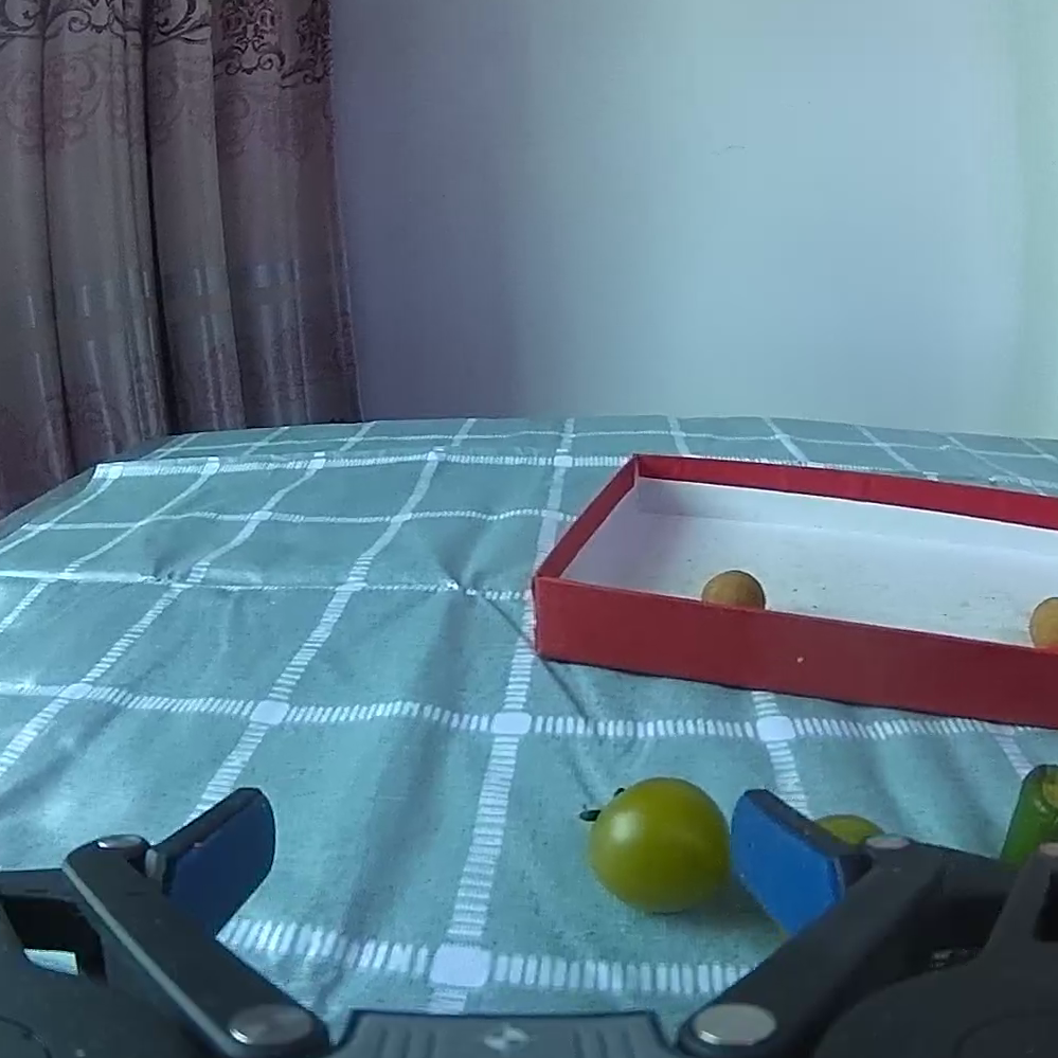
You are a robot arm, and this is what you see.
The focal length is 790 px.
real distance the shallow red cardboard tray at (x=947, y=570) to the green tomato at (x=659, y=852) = 278 millimetres.
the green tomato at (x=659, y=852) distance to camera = 178 millimetres.
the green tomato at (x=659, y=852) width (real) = 33 millimetres.
